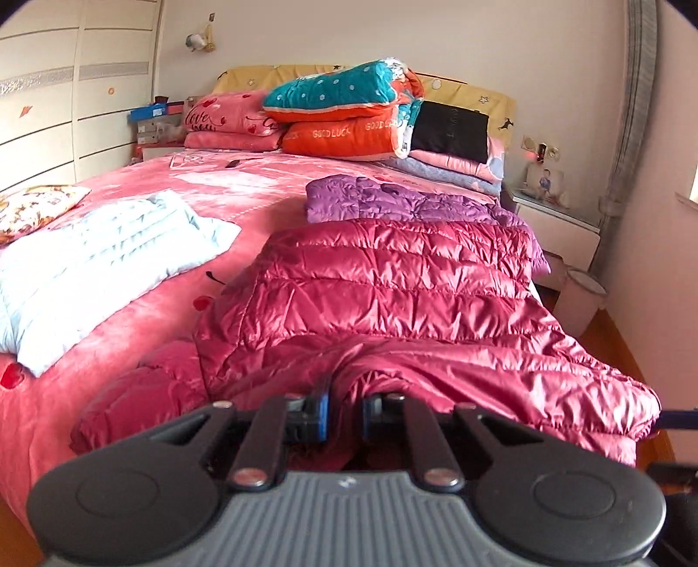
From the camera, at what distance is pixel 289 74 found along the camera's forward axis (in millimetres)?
1613

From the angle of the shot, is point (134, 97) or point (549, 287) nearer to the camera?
point (549, 287)

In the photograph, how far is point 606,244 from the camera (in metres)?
1.367

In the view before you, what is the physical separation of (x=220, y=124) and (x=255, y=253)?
137.4 centimetres

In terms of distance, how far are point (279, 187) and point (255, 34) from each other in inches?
67.22

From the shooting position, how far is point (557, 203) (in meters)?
1.485

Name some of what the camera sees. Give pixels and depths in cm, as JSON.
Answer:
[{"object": "pink bed", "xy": [144, 314], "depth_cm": 32.6}, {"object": "nightstand", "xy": [554, 223], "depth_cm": 129.6}, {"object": "pale blue folded garment", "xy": [96, 257], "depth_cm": 29.6}, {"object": "purple quilted garment", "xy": [393, 201], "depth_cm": 61.4}, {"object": "white bin", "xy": [583, 301], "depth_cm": 115.5}]

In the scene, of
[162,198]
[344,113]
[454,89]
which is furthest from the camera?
[454,89]

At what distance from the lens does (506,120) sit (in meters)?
1.392

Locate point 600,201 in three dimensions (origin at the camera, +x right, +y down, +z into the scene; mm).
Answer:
(1368, -567, 1287)

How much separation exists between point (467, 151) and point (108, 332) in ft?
4.788

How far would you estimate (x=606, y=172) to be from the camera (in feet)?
4.485

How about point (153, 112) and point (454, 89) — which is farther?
point (153, 112)

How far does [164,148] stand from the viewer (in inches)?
69.20

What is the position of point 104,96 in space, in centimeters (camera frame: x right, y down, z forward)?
(-175.1, -152.2, 147.3)

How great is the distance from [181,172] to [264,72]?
1198 millimetres

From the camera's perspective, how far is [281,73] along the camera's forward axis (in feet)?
5.325

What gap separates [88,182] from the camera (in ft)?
2.921
